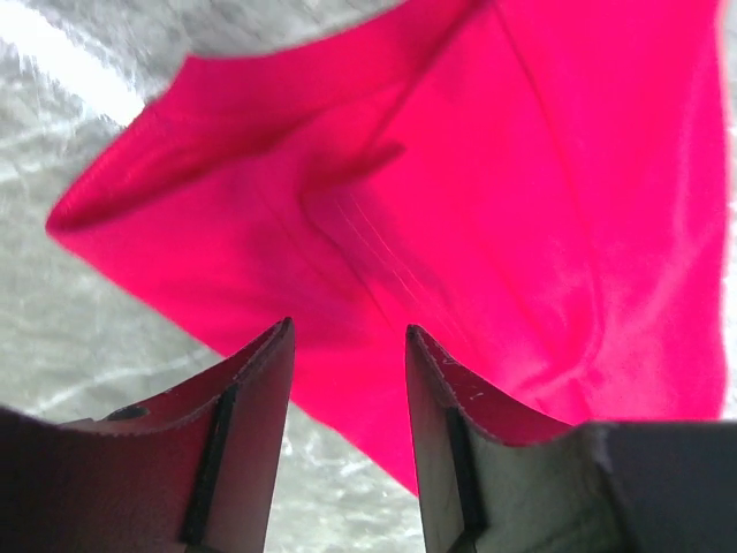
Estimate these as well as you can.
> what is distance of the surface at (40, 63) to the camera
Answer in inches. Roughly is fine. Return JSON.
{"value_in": 5}
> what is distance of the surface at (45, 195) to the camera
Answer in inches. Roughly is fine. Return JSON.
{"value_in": 6}
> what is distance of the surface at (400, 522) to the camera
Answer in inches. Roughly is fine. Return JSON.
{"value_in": 13}
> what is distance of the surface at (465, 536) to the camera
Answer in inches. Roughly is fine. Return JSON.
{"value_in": 3}
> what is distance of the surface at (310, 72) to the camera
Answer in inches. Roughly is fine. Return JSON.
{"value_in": 6}
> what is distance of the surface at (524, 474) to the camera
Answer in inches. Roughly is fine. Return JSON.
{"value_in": 2}
